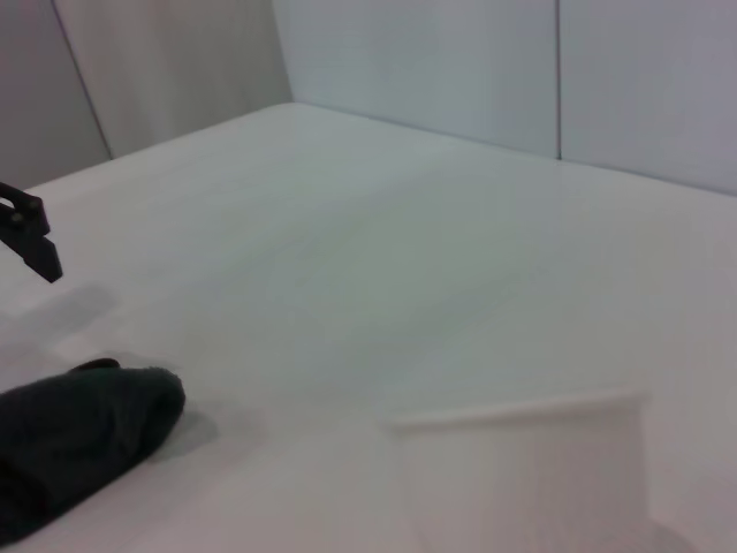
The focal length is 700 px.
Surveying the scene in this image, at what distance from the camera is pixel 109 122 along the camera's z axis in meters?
1.853

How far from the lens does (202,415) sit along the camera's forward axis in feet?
1.107

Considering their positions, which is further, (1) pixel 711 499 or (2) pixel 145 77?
(2) pixel 145 77

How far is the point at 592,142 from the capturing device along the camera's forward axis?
50.3 cm

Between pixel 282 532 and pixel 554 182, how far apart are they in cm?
33.9

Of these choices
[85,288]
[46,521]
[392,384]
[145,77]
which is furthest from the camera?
[145,77]

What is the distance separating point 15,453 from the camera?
1.004ft

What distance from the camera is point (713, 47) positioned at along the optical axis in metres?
0.406

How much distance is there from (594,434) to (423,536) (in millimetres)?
84

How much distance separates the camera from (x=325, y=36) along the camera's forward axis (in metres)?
0.707

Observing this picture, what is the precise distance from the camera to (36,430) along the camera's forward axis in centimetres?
30.6

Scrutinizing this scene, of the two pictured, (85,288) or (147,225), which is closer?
(85,288)

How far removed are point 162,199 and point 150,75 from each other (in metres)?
1.024

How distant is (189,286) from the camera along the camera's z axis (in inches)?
18.03

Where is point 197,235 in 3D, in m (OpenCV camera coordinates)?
(-0.134, -0.033, 0.527)

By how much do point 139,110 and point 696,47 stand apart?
1459 mm

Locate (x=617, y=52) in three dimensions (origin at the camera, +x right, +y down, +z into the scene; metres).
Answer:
(0.156, -0.146, 0.455)

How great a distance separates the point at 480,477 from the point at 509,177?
0.305m

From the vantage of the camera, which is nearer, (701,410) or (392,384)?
(701,410)

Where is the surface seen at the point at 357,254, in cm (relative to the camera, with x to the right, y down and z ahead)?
(-1.2, -1.6, 46.2)

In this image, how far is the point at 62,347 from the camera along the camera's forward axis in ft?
1.359

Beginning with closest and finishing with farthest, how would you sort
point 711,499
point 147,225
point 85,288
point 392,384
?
point 711,499 → point 392,384 → point 85,288 → point 147,225

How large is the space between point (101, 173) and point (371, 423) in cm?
48.7
